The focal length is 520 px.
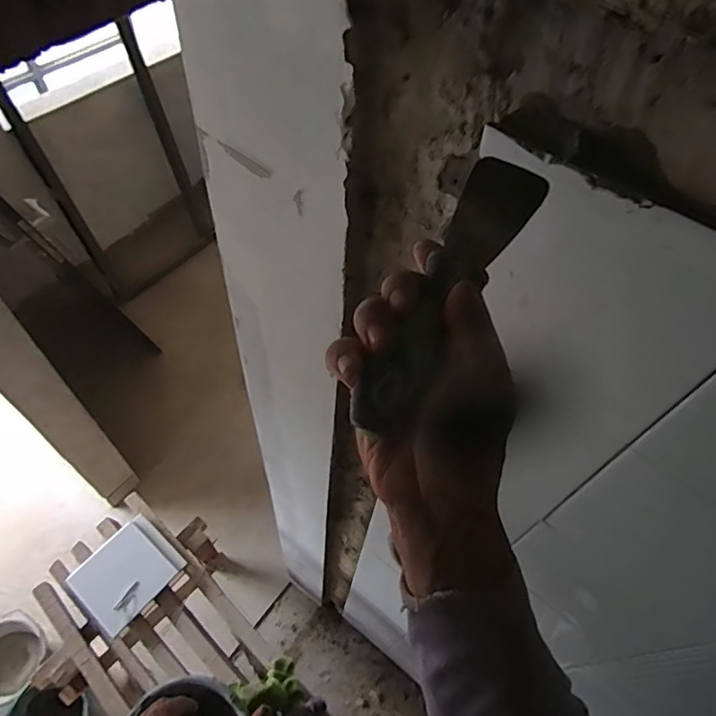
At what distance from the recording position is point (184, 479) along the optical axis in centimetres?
242.5

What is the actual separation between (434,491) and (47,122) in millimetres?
2597

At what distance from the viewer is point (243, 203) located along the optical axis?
0.580m

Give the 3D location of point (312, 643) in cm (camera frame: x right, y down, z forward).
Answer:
(-17.5, 110.9, 201.7)

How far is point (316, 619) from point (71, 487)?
1184 millimetres

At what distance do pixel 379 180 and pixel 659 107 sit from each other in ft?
0.705

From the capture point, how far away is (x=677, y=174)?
286 millimetres

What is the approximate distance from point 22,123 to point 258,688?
2304mm

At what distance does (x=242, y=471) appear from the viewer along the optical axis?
7.980 ft

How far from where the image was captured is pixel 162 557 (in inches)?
51.68

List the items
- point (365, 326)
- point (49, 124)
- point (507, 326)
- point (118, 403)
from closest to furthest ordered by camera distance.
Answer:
point (365, 326) → point (507, 326) → point (49, 124) → point (118, 403)

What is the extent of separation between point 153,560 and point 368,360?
4.206 ft

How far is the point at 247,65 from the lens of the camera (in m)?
0.463

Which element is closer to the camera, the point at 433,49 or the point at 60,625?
the point at 433,49

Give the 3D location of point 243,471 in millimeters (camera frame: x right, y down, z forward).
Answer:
(-537, 531, 2434)

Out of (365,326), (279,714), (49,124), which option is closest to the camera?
(365,326)

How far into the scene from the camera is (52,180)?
7.768ft

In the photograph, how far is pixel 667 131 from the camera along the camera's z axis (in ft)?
0.910

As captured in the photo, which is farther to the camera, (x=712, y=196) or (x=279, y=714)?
(x=279, y=714)

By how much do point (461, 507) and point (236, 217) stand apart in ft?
1.489

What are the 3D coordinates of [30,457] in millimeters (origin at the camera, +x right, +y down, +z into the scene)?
(-1429, 434, 2266)

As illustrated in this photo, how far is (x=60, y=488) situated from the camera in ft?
7.253

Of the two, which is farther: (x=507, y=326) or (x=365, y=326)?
(x=507, y=326)
